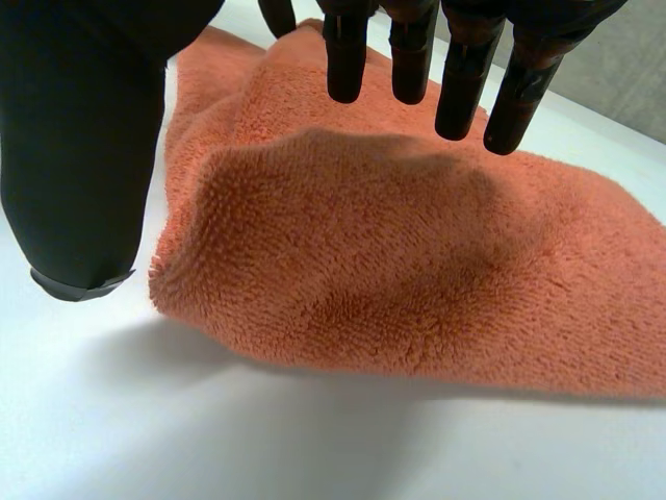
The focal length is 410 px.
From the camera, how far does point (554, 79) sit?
686mm

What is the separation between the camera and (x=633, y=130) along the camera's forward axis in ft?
2.020

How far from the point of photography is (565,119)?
0.532 meters

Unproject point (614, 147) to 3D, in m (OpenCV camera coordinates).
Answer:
(0.339, -0.118, 0.483)

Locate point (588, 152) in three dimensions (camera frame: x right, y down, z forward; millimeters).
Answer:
(274, -100, 430)

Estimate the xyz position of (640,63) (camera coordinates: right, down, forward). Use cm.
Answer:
(45.9, -27.1, 60.0)

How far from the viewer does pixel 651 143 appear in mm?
577

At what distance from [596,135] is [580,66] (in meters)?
0.225

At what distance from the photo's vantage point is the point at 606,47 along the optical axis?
2.052ft

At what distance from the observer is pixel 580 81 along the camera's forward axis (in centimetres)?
66.2

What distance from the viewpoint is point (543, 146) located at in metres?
0.402

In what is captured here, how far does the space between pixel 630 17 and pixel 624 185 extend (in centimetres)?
39.8

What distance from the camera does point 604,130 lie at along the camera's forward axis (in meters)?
0.546

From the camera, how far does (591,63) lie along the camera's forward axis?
0.644 metres
